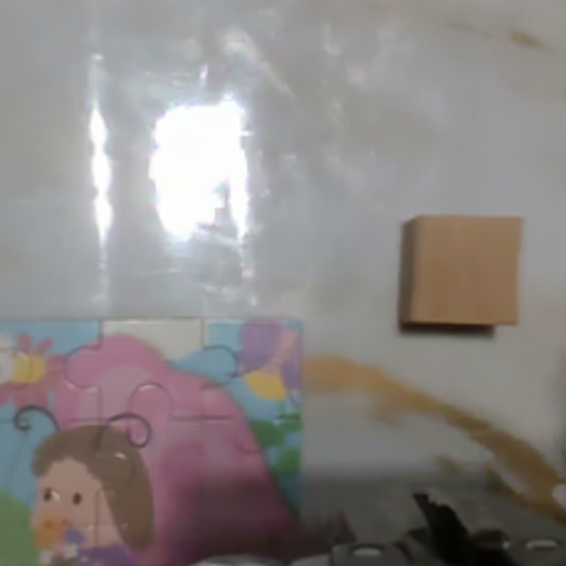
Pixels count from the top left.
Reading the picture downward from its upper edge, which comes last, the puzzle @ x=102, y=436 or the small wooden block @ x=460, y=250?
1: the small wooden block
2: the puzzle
2: the puzzle
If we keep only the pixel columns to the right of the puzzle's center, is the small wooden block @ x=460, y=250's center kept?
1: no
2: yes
2: yes
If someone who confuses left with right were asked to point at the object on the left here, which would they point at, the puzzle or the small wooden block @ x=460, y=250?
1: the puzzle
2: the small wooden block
2: the small wooden block
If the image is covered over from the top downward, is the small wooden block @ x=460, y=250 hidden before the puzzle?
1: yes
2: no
1: yes
